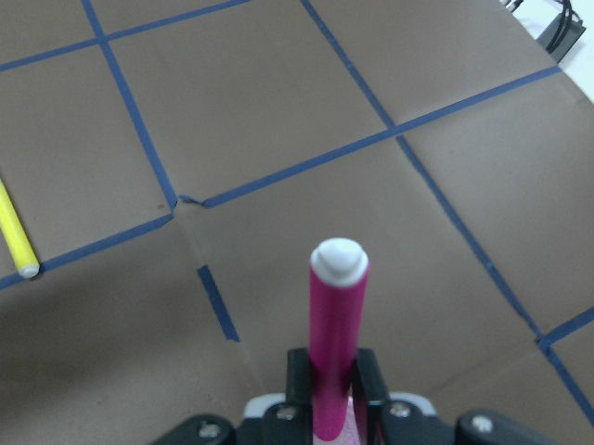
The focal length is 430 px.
The range from the camera to the pink pen at pixel [336, 344] is thirteen centimetres.
In terms of distance to the camera, between the point at [318, 299] and the point at [239, 241] the larger belongs to the point at [239, 241].
Comparing how far the point at [120, 74] and the point at [188, 407] are from the camera, the nearer is the point at [188, 407].
The point at [287, 397] sits twelve centimetres from the camera.
From the pink pen at pixel [336, 344] to the point at [188, 407] it is twenty-six centimetres.
